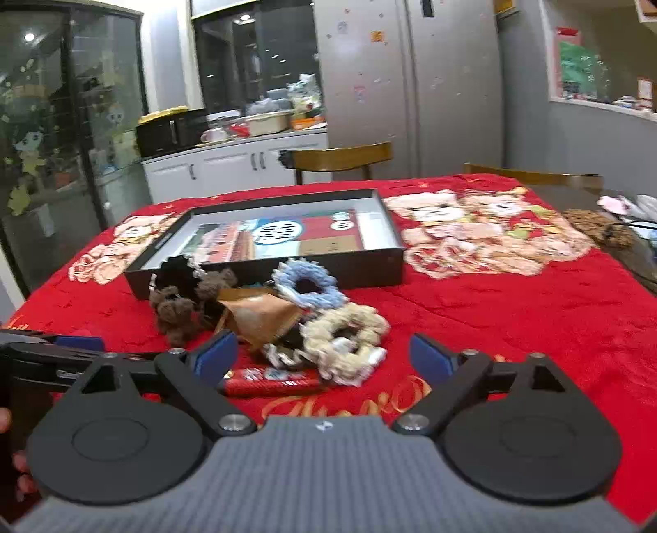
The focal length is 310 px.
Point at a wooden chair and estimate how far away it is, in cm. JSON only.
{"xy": [340, 159], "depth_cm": 118.6}
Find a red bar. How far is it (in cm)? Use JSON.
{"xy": [271, 381], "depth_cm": 20.3}
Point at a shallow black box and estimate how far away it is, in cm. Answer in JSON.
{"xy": [263, 277], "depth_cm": 30.6}
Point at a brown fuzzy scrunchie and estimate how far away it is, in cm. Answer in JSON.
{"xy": [180, 313], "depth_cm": 24.9}
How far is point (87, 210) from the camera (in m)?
1.527
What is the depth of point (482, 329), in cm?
23.5
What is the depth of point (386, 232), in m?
0.380
